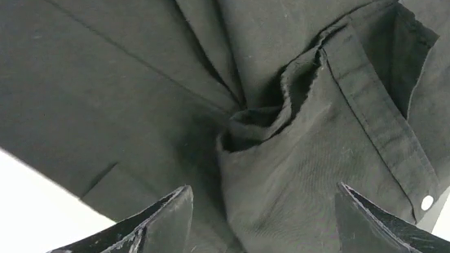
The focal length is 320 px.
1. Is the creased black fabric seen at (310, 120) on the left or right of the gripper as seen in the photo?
Right!
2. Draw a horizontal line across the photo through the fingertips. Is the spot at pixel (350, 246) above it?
No.
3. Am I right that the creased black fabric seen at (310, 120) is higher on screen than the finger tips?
Yes.
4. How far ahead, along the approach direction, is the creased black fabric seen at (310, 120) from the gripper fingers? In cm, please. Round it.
Something like 5 cm.
